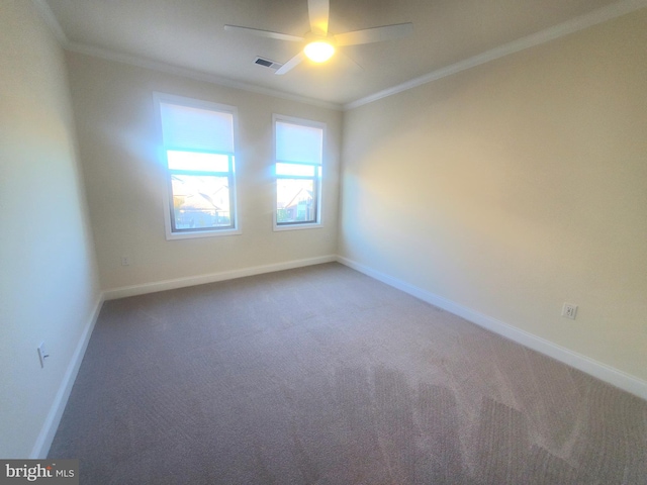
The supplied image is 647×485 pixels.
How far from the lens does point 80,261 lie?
2.29 m

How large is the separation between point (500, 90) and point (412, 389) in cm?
269

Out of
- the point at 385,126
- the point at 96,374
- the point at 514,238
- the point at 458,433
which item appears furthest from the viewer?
the point at 385,126

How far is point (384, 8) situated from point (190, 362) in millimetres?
3071

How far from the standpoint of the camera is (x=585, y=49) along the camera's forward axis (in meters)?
1.86

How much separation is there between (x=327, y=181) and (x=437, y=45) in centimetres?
238

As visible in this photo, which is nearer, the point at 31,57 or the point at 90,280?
the point at 31,57

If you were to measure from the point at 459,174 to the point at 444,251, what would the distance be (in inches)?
34.3

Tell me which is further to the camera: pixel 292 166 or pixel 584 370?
pixel 292 166

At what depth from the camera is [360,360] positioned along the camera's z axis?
2.09 meters

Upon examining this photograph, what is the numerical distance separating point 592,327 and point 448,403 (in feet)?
4.52

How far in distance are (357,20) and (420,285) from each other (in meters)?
2.82

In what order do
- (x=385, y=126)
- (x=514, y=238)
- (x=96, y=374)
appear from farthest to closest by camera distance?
1. (x=385, y=126)
2. (x=514, y=238)
3. (x=96, y=374)

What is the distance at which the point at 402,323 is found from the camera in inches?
105

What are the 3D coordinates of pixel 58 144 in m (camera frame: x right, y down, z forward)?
(-2.11, -0.78, 2.00)

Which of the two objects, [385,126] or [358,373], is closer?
[358,373]

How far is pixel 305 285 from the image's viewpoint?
11.8ft

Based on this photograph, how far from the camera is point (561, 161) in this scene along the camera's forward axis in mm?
2025

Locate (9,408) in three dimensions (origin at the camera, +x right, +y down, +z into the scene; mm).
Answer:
(-1341, 711, 1077)

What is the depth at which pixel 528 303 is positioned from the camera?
2316 millimetres

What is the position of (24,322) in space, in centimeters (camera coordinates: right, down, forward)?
(-152, 41, 128)

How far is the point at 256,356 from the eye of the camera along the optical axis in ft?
6.91

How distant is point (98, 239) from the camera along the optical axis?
9.33 feet
